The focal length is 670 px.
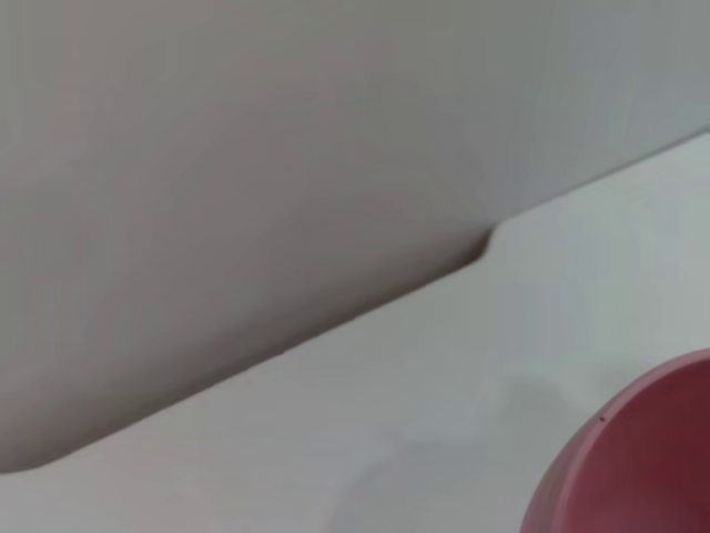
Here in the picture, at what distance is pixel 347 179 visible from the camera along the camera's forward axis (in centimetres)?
37.0

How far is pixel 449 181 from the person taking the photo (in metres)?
0.435

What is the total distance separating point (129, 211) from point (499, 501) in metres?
0.225

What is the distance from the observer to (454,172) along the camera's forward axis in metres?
0.432

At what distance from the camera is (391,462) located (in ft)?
1.131

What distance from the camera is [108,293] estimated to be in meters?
0.314

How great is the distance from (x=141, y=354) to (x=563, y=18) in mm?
301

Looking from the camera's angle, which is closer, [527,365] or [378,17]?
[378,17]

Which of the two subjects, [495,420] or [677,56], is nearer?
[495,420]

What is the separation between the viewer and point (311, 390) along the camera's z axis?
0.371 m

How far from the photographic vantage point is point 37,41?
0.229 meters

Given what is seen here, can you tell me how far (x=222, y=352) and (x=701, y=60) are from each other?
440mm

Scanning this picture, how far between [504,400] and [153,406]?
0.198m

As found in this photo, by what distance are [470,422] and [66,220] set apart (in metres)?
0.229

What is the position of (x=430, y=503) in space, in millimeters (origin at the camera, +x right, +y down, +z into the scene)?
(41, 114, 331)

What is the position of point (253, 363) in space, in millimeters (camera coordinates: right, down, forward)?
(-58, 59, 420)

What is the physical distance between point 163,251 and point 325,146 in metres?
0.096

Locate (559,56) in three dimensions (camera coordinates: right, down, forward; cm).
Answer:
(13.0, -13.1, 41.9)

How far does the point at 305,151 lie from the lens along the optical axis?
0.337 metres

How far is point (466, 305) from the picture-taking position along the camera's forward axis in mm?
439

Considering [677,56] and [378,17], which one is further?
[677,56]
